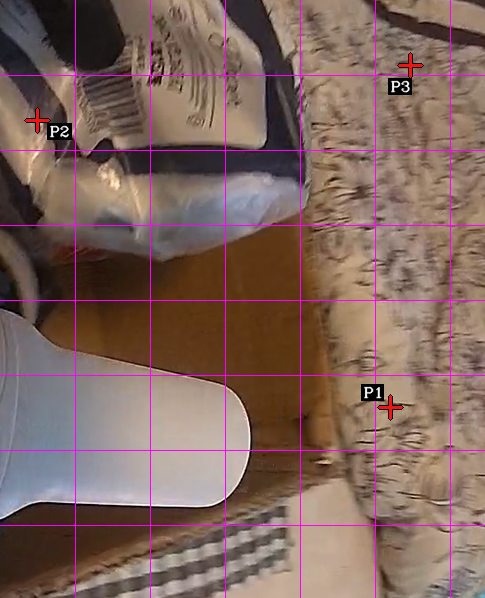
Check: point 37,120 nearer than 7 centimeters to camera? No
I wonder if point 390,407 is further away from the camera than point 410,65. No
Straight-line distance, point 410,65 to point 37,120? Approximately 98.1 centimeters
